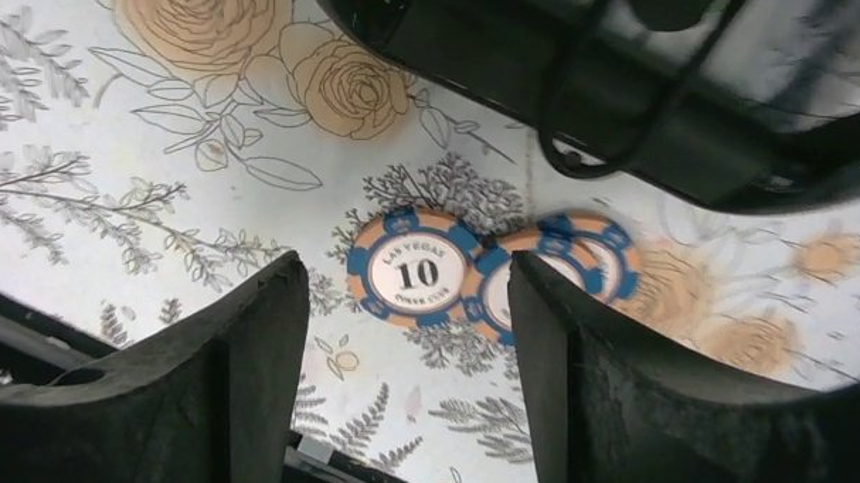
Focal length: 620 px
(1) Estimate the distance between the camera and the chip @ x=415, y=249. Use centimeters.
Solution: 17.0
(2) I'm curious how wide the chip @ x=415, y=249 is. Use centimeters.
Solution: 3.3
